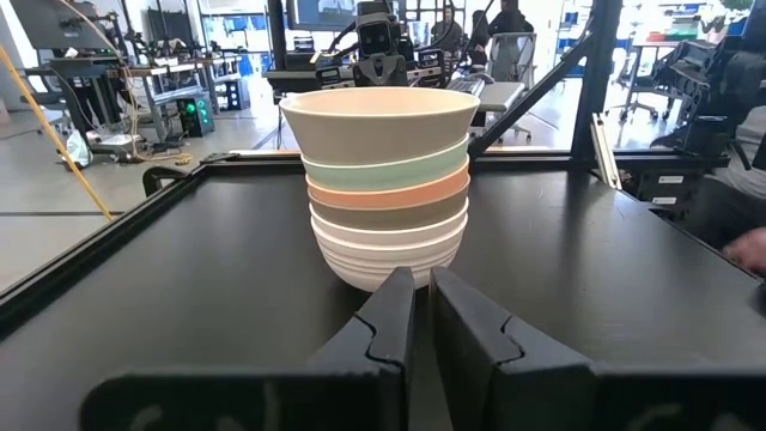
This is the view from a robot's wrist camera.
Query: Does the extended centerline of the gripper come within 3.4 cm of the mint green bowl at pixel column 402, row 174? True or false?
Result: true
Query: Measured only along the gripper's pointing direction, how far away from the fingertips is the mint green bowl in centimetres?
Result: 19.7 cm
